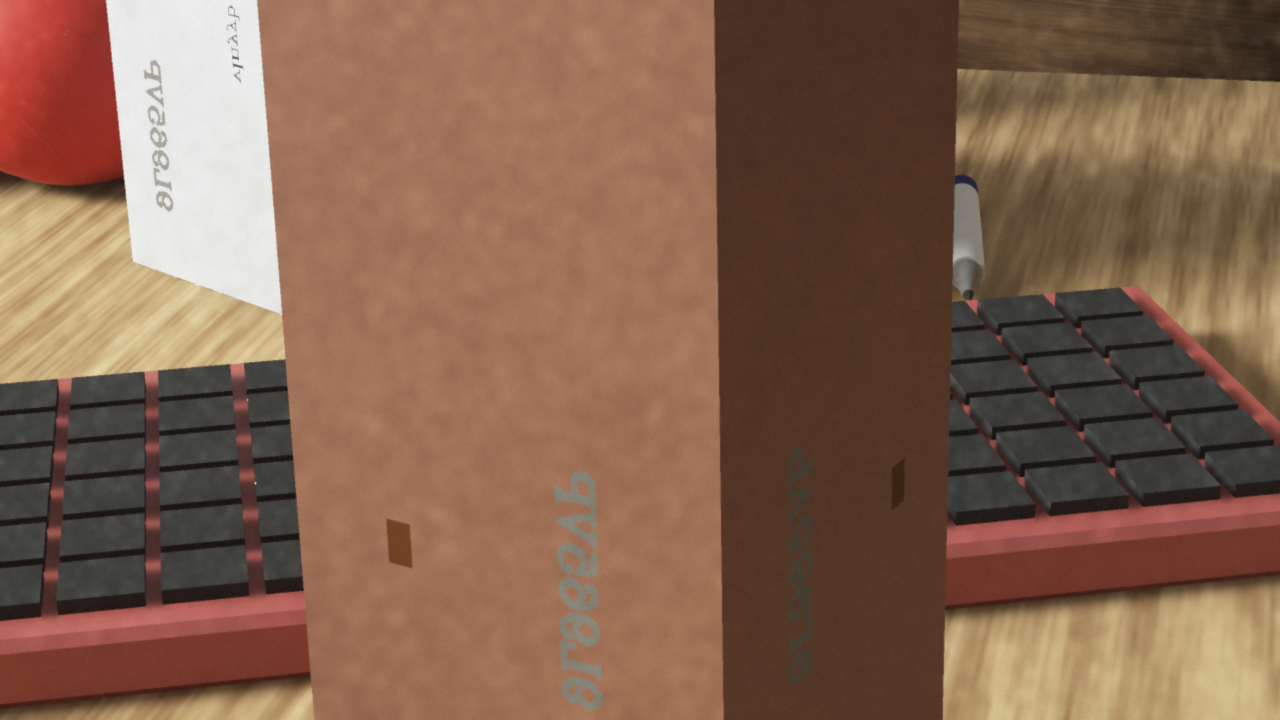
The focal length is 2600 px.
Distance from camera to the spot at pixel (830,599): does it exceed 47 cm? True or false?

False

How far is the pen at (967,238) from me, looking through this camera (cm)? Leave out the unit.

67.5

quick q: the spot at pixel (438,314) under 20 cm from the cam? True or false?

False

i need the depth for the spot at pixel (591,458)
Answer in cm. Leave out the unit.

33.3

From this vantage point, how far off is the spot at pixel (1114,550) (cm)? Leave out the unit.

50.2

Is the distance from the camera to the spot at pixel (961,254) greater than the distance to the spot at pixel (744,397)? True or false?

True

